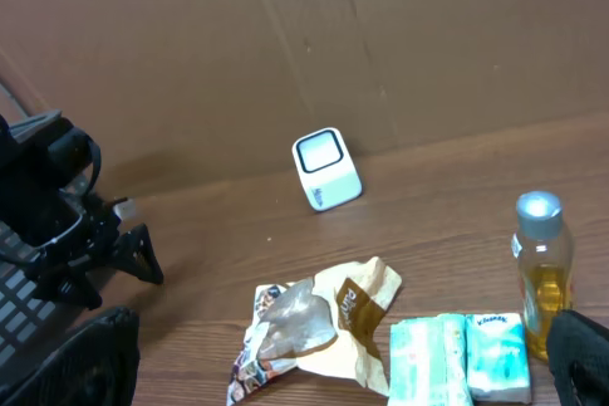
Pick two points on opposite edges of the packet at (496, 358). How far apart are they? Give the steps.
Actual span ≈ 4.8 cm
Edges: (468, 358), (526, 358)
Span in the image = 526 - 468 = 58 px
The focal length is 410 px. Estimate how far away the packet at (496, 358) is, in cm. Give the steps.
Depth = focal length · actual span / span in the image = 410 · 4.8 / 58 = 33.9 cm
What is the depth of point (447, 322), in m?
0.392
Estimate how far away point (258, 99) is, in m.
0.781
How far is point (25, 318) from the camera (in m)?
0.575
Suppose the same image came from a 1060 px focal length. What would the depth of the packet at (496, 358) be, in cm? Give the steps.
Depth = focal length · actual span / span in the image = 1060 · 4.8 / 58 = 87.7 cm
